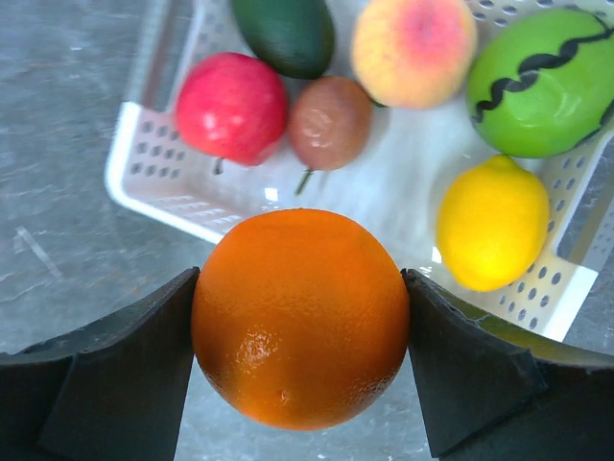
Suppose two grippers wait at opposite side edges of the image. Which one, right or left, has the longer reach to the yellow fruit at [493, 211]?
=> left
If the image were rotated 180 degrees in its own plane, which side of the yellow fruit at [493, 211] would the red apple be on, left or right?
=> right
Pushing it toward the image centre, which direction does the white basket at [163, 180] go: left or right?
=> right
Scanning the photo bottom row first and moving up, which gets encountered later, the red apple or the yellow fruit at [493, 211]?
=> the red apple
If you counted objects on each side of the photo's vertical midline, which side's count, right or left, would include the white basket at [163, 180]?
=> left
